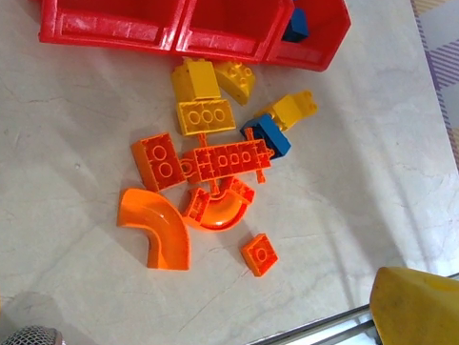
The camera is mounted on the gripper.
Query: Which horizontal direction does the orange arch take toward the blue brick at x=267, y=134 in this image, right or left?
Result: right
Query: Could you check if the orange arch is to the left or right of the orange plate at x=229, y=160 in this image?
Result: left
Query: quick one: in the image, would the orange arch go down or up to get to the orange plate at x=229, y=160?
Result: up
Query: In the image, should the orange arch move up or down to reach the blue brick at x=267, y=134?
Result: up
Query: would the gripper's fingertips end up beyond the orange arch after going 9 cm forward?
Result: no
